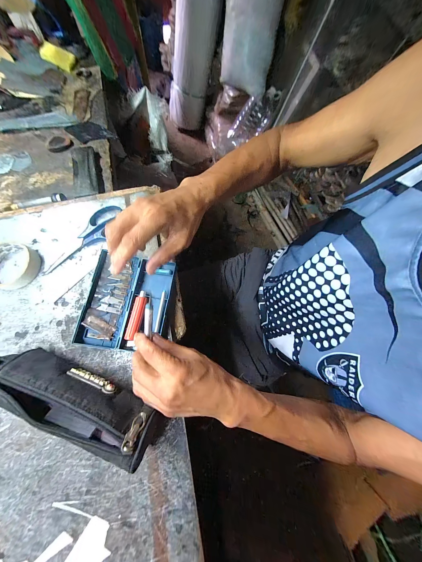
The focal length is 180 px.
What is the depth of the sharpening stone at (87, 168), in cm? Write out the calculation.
Edges: (82, 145), (89, 196)
True size ≈ 11.7 cm
Size in the image = sqrt((89 - 82)^2 + (196 - 145)^2) = 51 px
Depth = focal length * true size / size in the image = 180 * 11.7 / 51 = 41.3 cm
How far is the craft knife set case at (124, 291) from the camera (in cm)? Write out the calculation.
Edges: (137, 256), (119, 349)
True size ≈ 15.7 cm
Size in the image = sqrt((137 - 119)^2 + (349 - 256)^2) = 95 px
Depth = focal length * true size / size in the image = 180 * 15.7 / 95 = 29.7 cm
